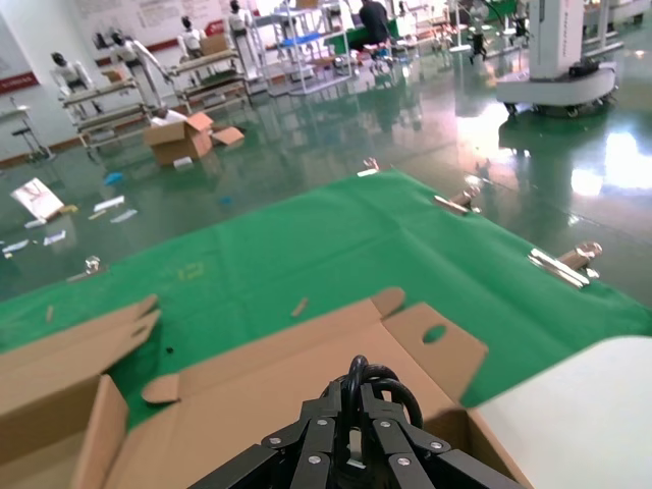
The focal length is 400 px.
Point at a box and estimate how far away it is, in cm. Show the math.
Position in the image: (175, 142)
Edge pixels: (152, 149), (210, 131)
Apparent size = sqrt((210 - 152)^2 + (149 - 131)^2) = 61 px
True size ≈ 62.9 cm
Depth = focal length * true size / apparent size = 400 * 62.9 / 61 = 412.5 cm
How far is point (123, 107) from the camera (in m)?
6.24
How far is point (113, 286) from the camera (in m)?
0.68
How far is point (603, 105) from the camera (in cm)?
310.4
